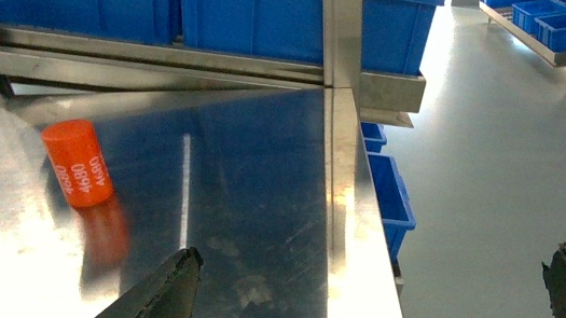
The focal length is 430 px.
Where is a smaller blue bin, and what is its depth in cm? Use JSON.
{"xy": [389, 198], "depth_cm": 126.0}
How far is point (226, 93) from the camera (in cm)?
74.6
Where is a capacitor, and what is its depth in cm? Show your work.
Position in the image: (78, 164)
Edge pixels: (63, 121), (94, 205)
Size in the image = √((94 − 63)² + (205 − 121)²) = 90 px
Actual size ≈ 9.4 cm
Depth = focal length × actual size ÷ size in the image = 430 × 9.4 ÷ 90 = 44.9 cm
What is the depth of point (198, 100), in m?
0.717
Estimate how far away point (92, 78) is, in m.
0.747
